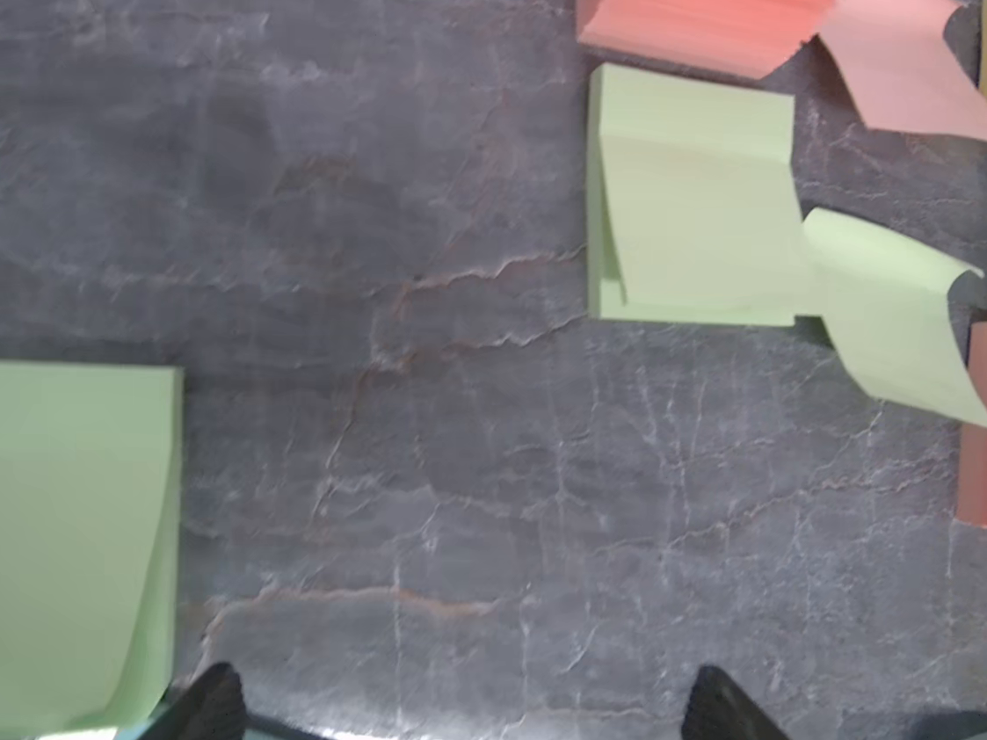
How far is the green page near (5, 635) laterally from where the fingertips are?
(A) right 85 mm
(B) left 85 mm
(B) left 85 mm

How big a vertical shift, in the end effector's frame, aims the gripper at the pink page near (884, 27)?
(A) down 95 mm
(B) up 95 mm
(B) up 95 mm

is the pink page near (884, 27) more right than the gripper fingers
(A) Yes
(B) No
(A) Yes

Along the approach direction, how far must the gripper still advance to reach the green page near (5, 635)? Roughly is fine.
15 mm

